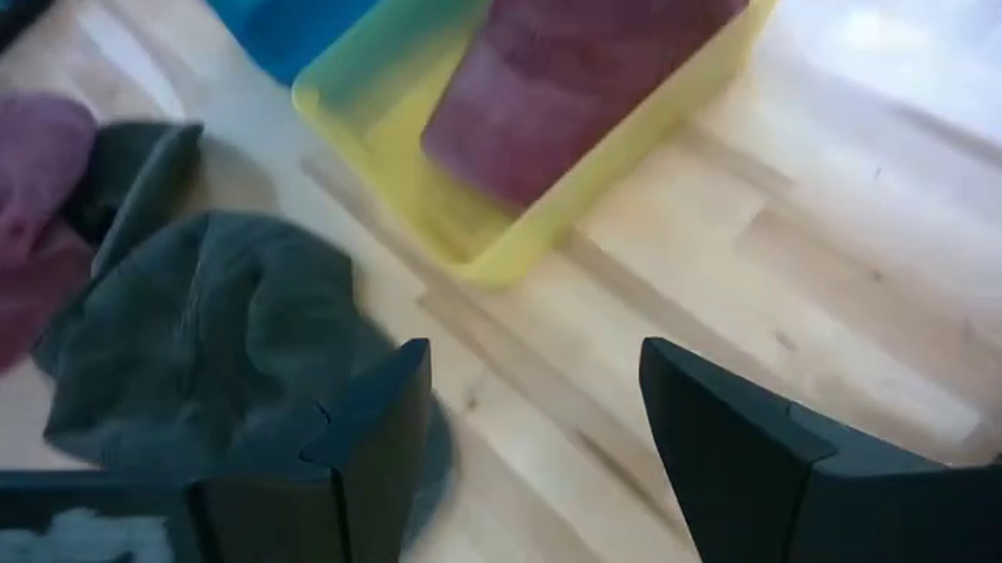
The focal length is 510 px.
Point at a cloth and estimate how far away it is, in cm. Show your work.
Location: (47, 124)
Opposite edges: (48, 96), (48, 321)
Size in pixels = 321 − 96 = 225 px
True size ≈ 17.2 cm
Depth = focal length × true size / size in pixels = 510 × 17.2 / 225 = 39.0 cm
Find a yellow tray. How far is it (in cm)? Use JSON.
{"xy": [370, 86], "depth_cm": 38.3}
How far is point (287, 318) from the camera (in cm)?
29.3
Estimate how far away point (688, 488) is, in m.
0.087
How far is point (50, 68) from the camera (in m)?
0.517
